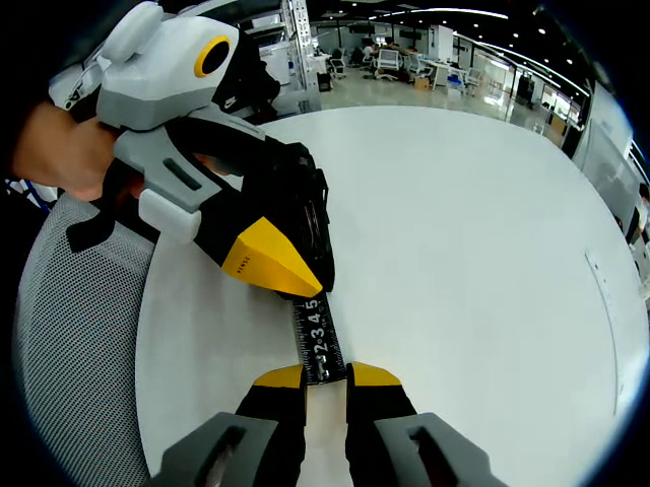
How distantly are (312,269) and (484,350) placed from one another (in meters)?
0.140

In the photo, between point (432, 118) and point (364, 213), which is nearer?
point (364, 213)

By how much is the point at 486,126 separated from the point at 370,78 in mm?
4242

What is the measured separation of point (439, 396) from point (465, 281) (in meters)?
0.091

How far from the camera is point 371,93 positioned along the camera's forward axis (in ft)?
8.176

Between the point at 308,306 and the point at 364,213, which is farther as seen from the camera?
the point at 364,213

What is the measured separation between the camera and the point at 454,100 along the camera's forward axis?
7.881 ft

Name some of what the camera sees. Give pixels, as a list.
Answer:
- mesh chair [76,336]

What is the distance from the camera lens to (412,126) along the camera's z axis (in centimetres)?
29.9

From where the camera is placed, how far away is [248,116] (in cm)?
74.2

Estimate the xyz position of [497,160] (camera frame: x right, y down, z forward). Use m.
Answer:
(0.264, -0.152, 0.232)

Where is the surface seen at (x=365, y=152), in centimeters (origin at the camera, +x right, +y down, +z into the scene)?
(4.8, -13.6, 25.2)

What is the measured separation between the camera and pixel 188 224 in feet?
0.277

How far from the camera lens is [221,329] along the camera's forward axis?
0.492 ft

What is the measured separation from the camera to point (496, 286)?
0.139 meters

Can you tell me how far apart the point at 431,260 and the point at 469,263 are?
0.037 meters

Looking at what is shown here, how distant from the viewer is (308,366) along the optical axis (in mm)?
107
